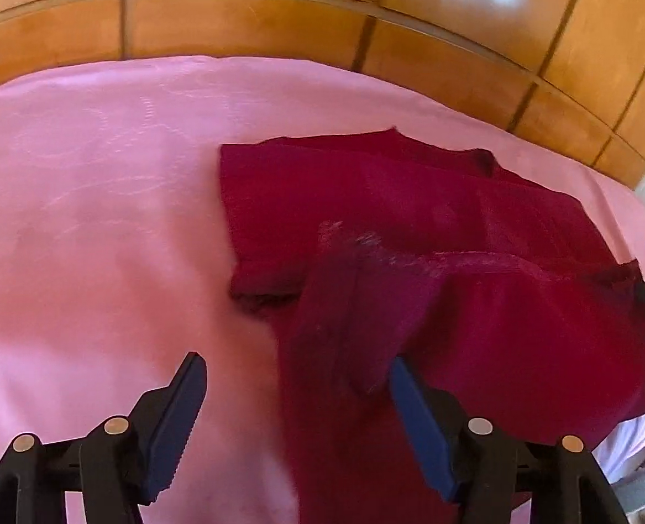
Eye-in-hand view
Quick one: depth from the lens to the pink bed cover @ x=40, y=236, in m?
About 0.184 meters from the camera.
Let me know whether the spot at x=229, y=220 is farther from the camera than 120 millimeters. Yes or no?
Yes.
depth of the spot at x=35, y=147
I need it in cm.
Its depth is about 23.9 centimeters.
